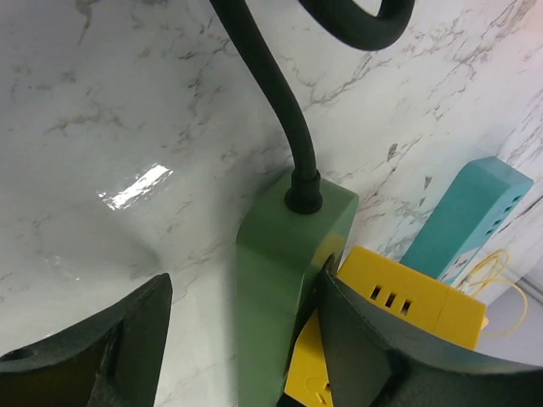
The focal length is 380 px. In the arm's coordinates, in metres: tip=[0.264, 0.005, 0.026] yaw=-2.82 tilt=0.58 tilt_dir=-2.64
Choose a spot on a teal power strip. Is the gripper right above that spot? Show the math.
Teal power strip: pixel (488, 188)
Spot straight below the gripper: (242, 281)
Gap right in the image ≈ 0.188 m
Gap up in the image ≈ -0.034 m (measured parallel to the ground, though from here the point appears above the landing spot)
Image right, in the arm's axes = (cos(yaw), sin(yaw)) = (cos(-2.82), sin(-2.82)) = (-0.949, -0.316)
Image up, in the arm's axes = (-sin(yaw), cos(yaw)) = (0.316, -0.949)
Move = gap right * image right + gap up * image up = 0.188 * (-0.949, -0.316) + (-0.034) * (0.316, -0.949) = (-0.189, -0.027) m
Target = tip + move = (0.264, 0.005) + (-0.189, -0.027) = (0.075, -0.022) m
Distance to move = sqrt((-0.189)^2 + (-0.027)^2) = 0.191 m
Lined up (within 0.02 m)? 0.191 >= 0.02, so no
